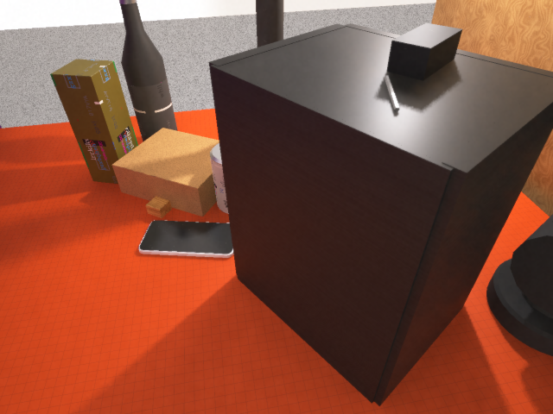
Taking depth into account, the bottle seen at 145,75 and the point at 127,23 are 9 centimetres apart.
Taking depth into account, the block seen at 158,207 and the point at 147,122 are 21 centimetres apart.
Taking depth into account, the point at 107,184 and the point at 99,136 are 10 centimetres apart.
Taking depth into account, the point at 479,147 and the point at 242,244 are 31 centimetres apart.
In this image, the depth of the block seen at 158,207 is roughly 64 centimetres.
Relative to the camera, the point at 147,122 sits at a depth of 76 centimetres.
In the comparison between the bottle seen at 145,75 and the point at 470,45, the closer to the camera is the bottle seen at 145,75.
